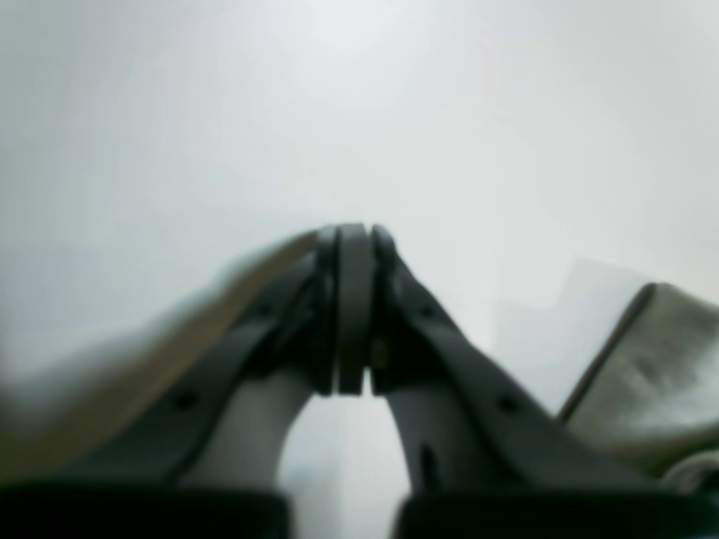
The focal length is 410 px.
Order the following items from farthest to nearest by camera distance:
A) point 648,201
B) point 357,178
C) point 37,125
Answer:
point 648,201, point 357,178, point 37,125

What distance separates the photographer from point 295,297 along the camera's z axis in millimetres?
90

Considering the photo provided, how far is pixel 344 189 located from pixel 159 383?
0.246ft

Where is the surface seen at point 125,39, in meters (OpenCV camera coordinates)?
(-0.051, -0.050, 0.087)

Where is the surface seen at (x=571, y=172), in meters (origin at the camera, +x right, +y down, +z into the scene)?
(0.077, -0.035, 0.150)

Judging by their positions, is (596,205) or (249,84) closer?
(249,84)

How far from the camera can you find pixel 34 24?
80 mm

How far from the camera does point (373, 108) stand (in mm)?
114

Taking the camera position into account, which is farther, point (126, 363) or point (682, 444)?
point (682, 444)

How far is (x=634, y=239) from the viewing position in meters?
0.17

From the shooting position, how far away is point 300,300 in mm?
91

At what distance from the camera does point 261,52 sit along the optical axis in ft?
0.32

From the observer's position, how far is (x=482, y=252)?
0.473 ft

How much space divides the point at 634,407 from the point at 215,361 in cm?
18.6

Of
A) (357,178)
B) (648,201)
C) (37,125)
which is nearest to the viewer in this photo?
(37,125)

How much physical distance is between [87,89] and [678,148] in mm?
206

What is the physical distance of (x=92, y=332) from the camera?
0.10 m

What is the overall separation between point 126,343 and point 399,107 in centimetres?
9.9

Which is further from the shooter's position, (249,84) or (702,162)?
(702,162)

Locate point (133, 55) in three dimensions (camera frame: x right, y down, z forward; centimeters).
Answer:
(-5.0, -4.8, 8.9)

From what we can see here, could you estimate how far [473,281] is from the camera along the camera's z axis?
0.480 ft

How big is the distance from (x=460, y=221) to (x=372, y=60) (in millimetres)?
57
